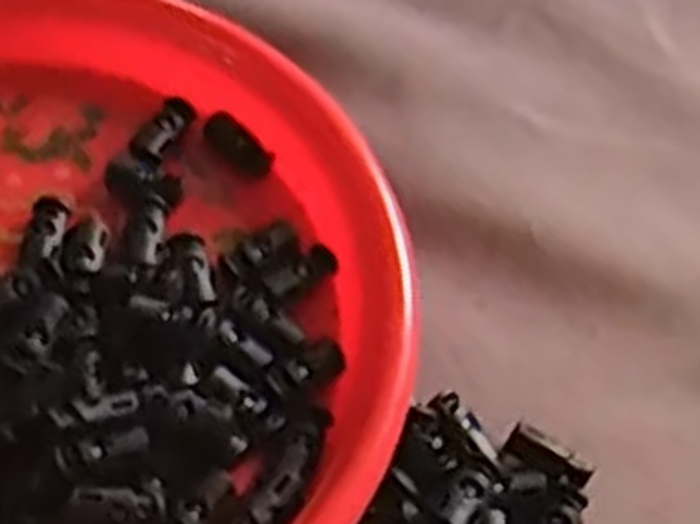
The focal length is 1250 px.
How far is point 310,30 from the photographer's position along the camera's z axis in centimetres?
46.2

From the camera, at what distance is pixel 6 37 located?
0.439 metres

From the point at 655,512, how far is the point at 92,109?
23.5cm

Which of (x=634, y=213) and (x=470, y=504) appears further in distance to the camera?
(x=634, y=213)

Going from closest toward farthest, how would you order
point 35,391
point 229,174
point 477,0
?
1. point 35,391
2. point 229,174
3. point 477,0

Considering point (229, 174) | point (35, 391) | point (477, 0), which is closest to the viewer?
point (35, 391)

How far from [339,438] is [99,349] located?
0.079 meters

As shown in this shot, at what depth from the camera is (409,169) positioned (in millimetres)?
439

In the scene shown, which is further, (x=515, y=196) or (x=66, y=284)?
(x=515, y=196)

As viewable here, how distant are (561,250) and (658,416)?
66mm

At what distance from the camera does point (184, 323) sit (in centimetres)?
38.4

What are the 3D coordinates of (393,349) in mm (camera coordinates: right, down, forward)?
(13, 26, 379)

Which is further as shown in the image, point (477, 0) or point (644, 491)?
point (477, 0)

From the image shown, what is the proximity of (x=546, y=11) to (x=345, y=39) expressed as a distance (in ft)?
0.266

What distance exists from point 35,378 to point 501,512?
0.474ft

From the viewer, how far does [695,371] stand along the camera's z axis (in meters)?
0.414

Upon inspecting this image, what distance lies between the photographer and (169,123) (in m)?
0.438

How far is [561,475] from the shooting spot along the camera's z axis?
1.262 ft

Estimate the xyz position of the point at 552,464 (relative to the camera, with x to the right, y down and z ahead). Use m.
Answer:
(0.062, 0.062, 0.386)

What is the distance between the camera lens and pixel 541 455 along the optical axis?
38.7 centimetres

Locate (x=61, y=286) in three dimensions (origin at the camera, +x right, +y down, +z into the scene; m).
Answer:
(-0.091, 0.008, 0.391)

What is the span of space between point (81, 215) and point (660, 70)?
0.722 ft

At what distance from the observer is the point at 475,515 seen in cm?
36.4
